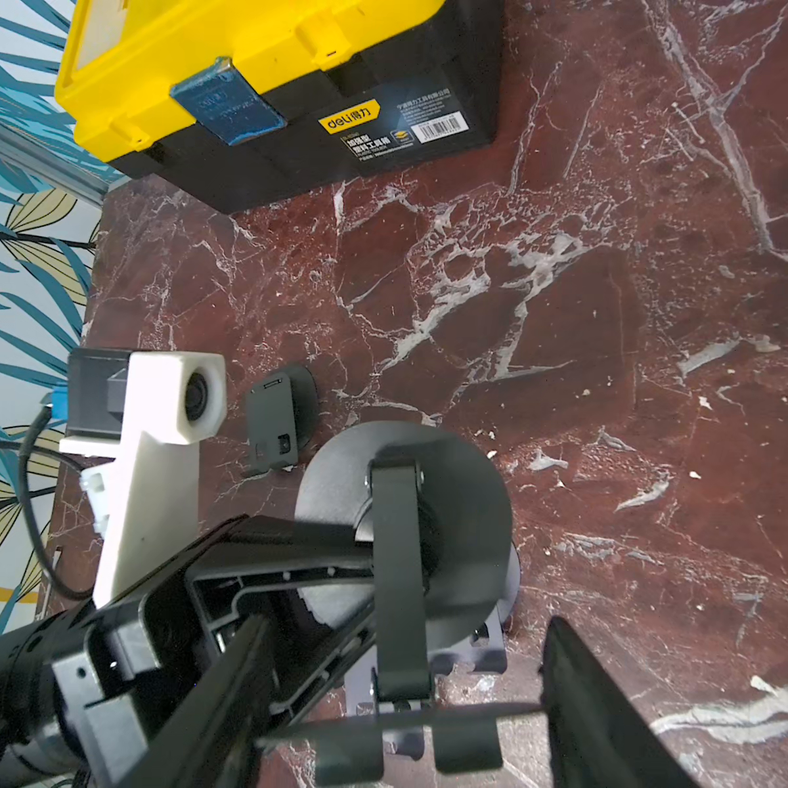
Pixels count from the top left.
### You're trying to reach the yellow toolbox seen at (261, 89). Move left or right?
Left.

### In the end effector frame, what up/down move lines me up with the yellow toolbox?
The yellow toolbox is 124 millimetres up.

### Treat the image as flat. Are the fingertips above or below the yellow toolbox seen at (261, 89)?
In the image, the fingertips are below the yellow toolbox seen at (261, 89).

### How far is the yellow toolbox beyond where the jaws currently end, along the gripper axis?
The yellow toolbox is 299 millimetres ahead.

